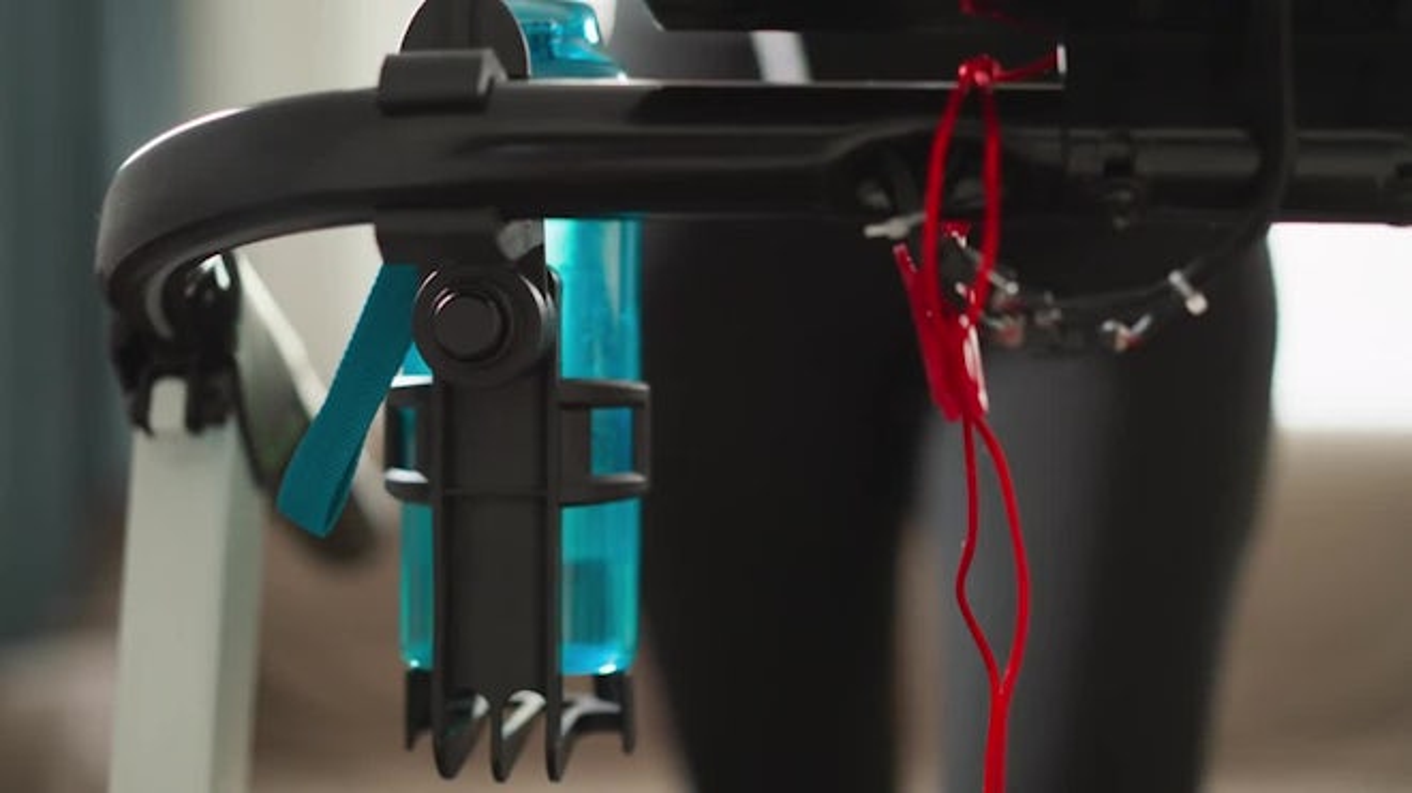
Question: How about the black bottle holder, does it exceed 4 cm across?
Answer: Yes

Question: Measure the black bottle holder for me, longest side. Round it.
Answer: ~16 cm

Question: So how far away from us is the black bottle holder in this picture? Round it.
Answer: ~63 cm

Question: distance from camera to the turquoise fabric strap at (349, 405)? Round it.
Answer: ~65 cm

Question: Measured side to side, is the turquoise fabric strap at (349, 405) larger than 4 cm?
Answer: No

